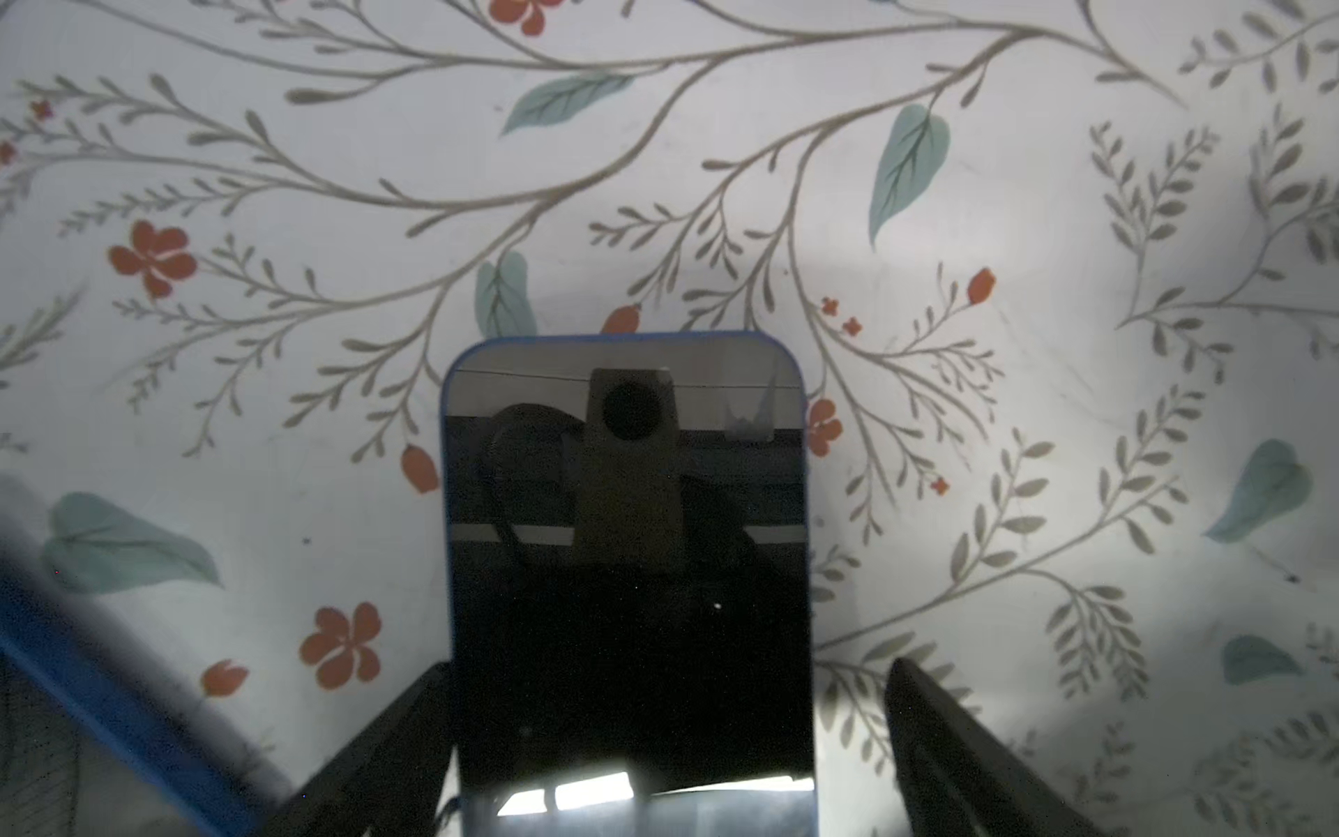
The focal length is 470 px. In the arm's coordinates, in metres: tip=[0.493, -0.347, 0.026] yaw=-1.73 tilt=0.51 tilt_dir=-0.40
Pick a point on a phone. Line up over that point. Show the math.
Phone: pixel (625, 448)
Spot straight below the gripper: (668, 684)
Offset right in the picture ≈ -0.008 m
Offset up in the picture ≈ 0.045 m
Picture right, in the arm's axes = (cos(yaw), sin(yaw)) = (cos(-1.73), sin(-1.73)) = (-0.159, -0.987)
Picture up, in the arm's axes = (-sin(yaw), cos(yaw)) = (0.987, -0.159)
Move = offset right × picture right + offset up × picture up = -0.008 × (-0.159, -0.987) + 0.045 × (0.987, -0.159) = (0.046, 0.001) m
Goal = tip + move = (0.493, -0.347) + (0.046, 0.001) = (0.539, -0.346) m
Distance to move = √(0.046² + 0.001²) = 0.046 m
Already lined up (within 0.02 m)? 0.046 ≥ 0.02, so no
